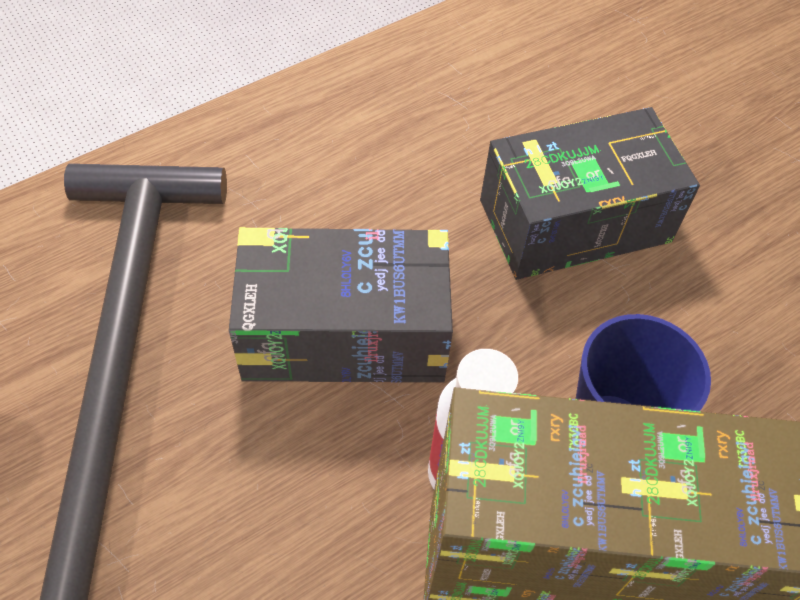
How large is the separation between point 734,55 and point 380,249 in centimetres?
39.9

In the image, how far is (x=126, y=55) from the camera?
187.4cm

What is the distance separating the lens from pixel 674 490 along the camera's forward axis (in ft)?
1.22

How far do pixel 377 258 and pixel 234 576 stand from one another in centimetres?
20.5

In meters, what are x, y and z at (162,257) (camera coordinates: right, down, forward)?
(-0.167, -0.030, 0.625)

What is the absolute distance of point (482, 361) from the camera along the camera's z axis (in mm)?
443

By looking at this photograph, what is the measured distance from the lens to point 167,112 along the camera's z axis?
1791mm

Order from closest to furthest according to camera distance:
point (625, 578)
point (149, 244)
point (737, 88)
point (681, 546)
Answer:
point (681, 546), point (625, 578), point (149, 244), point (737, 88)

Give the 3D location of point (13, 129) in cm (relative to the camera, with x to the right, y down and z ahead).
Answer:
(-76.1, -33.6, 175.3)

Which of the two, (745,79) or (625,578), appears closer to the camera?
(625,578)

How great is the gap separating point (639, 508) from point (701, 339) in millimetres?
265

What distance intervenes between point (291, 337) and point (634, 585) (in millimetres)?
239

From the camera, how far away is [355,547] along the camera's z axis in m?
0.52

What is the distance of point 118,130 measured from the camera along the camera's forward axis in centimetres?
176.1

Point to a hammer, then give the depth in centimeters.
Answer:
(113, 351), 55.5 centimeters

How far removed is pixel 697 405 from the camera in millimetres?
485

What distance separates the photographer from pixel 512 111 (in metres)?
0.71

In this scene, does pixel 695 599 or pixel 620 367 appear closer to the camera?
pixel 695 599
